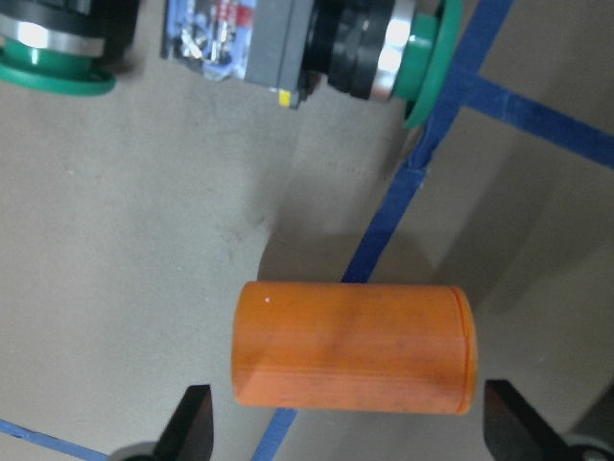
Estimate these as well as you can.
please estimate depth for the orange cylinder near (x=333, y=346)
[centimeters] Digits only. 14.7
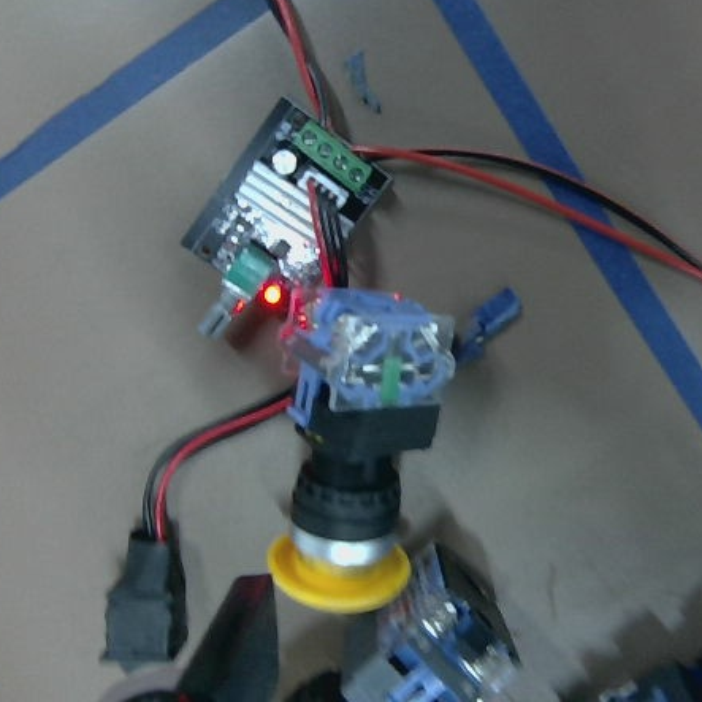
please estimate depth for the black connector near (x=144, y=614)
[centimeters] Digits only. 21.1
